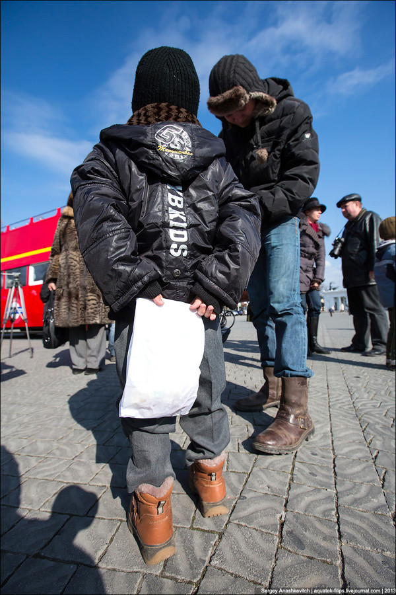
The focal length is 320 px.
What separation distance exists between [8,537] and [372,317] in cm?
583

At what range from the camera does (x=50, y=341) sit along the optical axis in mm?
4344

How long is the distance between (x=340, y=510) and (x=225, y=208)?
1.53 metres

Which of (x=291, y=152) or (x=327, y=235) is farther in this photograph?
(x=327, y=235)

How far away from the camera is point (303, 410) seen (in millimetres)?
2189

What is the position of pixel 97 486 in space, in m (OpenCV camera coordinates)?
(-0.56, 1.05, 1.81)

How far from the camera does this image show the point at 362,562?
125 cm

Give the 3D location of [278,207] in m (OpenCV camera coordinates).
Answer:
(0.56, -0.62, 2.24)

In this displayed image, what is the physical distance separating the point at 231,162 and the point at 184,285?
1600 millimetres

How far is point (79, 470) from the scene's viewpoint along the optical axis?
2.00m

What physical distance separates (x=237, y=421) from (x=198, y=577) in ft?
4.58

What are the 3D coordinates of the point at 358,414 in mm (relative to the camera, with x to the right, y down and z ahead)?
(1349, 987, 2723)

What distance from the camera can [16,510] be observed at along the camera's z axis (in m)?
1.68

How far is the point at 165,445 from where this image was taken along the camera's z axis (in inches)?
56.6

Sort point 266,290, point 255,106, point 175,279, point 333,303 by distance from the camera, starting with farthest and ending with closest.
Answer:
point 333,303
point 266,290
point 255,106
point 175,279

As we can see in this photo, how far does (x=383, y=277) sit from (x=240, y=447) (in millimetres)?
3625

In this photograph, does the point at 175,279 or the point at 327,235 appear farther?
the point at 327,235

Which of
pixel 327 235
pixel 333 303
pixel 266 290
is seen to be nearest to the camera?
pixel 266 290

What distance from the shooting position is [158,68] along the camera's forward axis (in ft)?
5.20

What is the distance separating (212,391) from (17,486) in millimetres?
1370

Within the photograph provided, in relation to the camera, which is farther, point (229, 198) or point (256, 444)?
point (256, 444)

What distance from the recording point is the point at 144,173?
4.73ft

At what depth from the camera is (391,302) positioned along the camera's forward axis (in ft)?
14.8
